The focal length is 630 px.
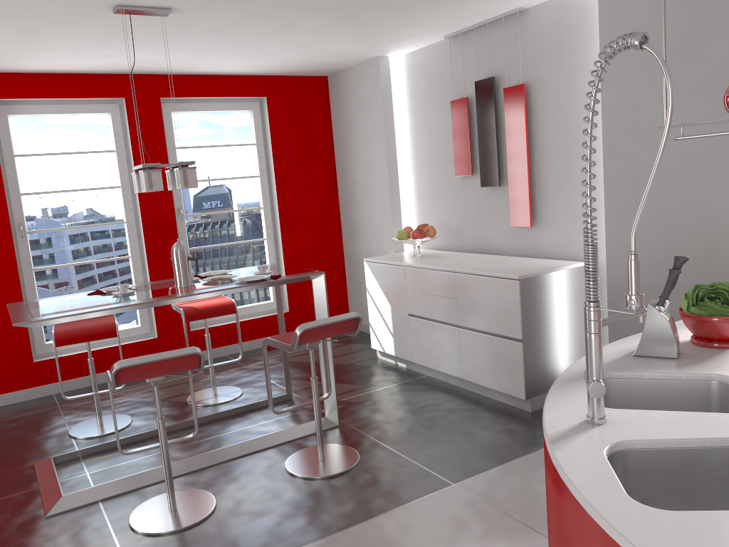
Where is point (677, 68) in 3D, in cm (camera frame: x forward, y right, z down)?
(328, 163, -106)

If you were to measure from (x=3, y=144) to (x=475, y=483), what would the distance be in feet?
14.5

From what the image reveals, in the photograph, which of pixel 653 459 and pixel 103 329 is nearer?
pixel 653 459

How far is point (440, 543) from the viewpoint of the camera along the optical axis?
2656mm

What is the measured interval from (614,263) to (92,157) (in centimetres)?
425

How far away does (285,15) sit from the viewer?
13.0 feet

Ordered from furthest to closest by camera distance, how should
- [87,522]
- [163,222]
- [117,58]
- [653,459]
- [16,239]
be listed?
[163,222]
[16,239]
[117,58]
[87,522]
[653,459]

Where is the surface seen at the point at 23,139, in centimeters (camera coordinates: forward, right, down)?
(511, -277, -108)

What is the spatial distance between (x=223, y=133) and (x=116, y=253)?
149cm

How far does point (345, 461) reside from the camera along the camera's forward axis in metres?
3.49

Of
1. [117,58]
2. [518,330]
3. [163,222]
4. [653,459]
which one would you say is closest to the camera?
[653,459]

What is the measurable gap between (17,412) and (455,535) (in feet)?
12.4

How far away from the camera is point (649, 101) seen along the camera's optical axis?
344cm

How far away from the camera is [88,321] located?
4338 mm

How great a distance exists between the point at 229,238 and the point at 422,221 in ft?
6.13

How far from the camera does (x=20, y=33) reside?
12.6 ft

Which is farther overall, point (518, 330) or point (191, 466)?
point (518, 330)

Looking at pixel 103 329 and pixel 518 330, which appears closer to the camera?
pixel 518 330

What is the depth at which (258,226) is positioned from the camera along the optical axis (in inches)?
245

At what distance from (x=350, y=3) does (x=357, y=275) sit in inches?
121

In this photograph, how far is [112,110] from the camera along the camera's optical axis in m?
5.43

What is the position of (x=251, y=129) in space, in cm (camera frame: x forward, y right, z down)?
(611, -109, -139)

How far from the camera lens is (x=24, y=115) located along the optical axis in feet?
16.8
